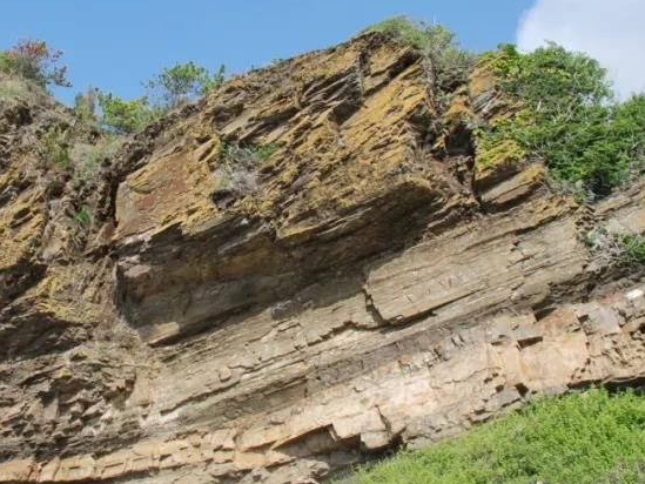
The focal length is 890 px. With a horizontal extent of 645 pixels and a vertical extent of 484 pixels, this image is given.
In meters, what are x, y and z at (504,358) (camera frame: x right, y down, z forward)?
(2.25, 1.45, 11.56)

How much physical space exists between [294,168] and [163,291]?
307 centimetres

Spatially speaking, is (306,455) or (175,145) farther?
(175,145)

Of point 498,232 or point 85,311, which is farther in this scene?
point 85,311

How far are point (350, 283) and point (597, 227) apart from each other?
136 inches

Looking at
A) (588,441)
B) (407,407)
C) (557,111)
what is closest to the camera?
(588,441)

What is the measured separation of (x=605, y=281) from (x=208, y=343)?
5.89 metres

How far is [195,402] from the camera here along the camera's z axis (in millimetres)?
13535

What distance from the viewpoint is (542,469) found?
9.88 metres

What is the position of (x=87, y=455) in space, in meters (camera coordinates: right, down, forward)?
(-3.64, 3.32, 13.66)

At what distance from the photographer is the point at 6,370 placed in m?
14.8

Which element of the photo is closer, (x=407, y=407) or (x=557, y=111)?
(x=407, y=407)

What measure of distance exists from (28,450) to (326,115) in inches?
281

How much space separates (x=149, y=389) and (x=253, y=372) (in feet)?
6.28

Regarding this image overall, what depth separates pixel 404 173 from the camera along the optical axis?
42.2 ft

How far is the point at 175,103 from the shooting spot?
59.8 ft

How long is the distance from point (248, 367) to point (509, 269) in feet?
13.2

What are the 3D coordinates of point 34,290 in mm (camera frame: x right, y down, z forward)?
(-4940, 846, 14954)

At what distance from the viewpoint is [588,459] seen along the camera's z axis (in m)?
9.50

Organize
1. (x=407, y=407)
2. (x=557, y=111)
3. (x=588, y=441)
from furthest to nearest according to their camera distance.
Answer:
(x=557, y=111) → (x=407, y=407) → (x=588, y=441)

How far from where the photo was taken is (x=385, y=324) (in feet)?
41.6

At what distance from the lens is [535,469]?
10.0 metres

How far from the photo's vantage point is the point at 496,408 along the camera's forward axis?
11.3 meters
